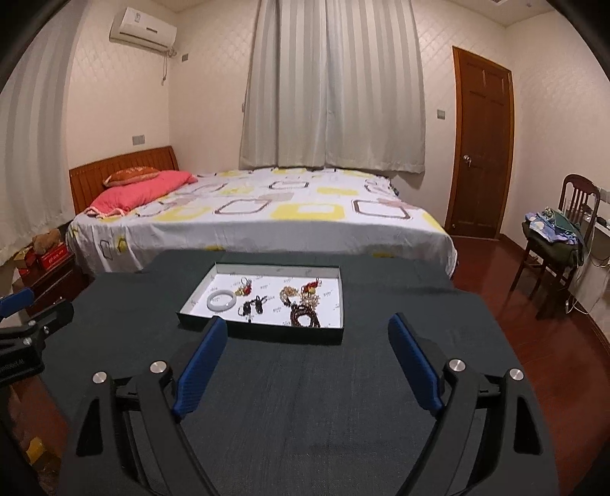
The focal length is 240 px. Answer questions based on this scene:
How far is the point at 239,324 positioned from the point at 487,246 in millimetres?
2577

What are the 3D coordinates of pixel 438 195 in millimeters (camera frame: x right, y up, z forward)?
(1289, 610, 1992)

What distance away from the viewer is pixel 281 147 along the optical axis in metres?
1.887

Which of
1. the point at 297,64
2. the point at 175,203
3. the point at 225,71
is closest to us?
the point at 175,203

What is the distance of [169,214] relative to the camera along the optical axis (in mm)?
922

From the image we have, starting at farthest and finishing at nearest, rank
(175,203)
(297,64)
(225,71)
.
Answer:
1. (225,71)
2. (297,64)
3. (175,203)

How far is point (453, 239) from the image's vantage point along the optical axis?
207.3 centimetres

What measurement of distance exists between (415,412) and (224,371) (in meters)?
0.304

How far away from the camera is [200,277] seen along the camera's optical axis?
59.0 cm

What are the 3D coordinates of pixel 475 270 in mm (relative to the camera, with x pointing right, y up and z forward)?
(1370, -112, 1556)

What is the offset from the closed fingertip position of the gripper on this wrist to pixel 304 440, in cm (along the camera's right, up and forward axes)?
(-0.6, -20.1, 10.5)

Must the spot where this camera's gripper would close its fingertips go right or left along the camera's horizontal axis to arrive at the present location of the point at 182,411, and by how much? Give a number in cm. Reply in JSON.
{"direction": "left", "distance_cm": 4.3}

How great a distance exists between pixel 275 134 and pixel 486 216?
234.9 centimetres

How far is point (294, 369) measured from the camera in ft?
1.124

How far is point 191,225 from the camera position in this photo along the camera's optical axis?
0.799 meters

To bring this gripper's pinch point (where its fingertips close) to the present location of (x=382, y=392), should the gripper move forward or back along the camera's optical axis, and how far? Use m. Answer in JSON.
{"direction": "forward", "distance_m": 0.166}

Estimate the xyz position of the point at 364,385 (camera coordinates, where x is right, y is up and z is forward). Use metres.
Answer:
(0.086, -0.196, 0.310)

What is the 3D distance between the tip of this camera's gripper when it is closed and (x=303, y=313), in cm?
33.6

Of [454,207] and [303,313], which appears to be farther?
[454,207]

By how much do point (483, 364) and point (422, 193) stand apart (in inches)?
80.28

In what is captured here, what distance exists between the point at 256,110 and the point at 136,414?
2189 mm

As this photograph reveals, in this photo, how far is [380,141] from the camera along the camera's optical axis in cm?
176.4

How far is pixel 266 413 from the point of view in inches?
10.66

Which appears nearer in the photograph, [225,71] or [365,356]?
[365,356]

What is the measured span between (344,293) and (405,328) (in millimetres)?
424

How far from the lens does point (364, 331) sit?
0.412 m

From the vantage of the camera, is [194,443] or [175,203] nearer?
[194,443]
